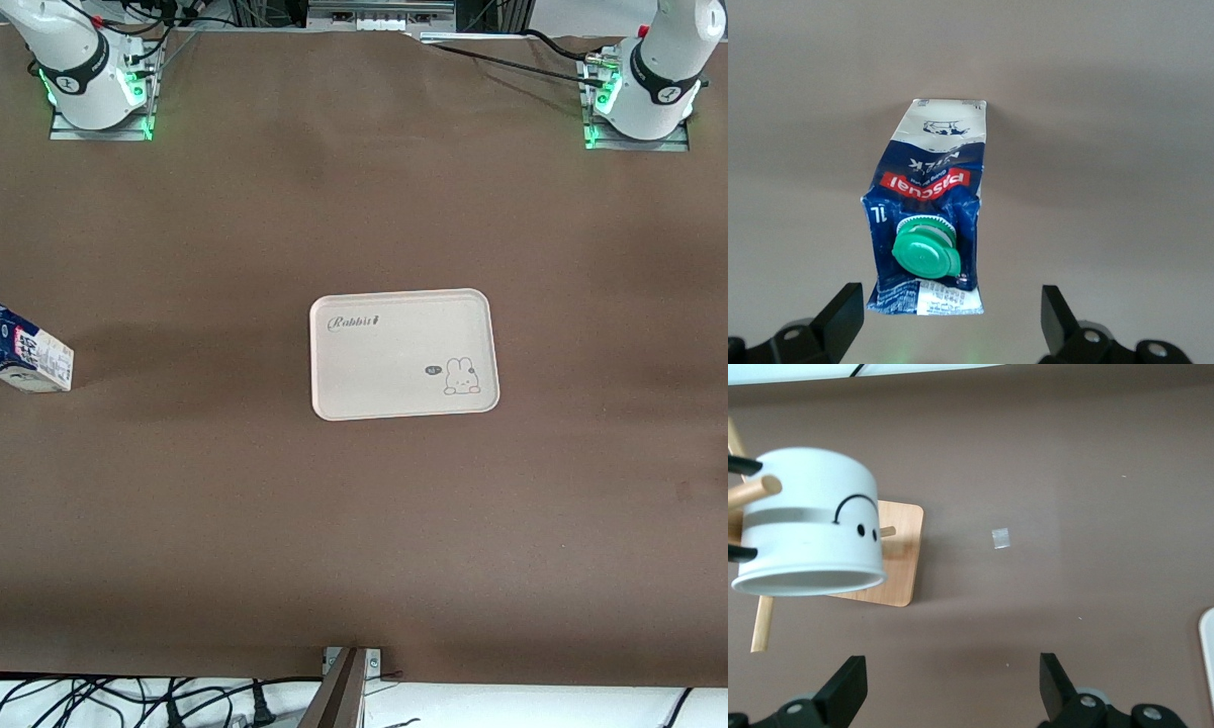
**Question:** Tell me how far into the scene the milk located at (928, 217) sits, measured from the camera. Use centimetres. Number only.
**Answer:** 14.8

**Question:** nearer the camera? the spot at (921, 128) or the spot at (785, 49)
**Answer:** spot at (921, 128)

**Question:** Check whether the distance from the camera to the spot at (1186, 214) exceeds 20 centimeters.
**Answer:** yes

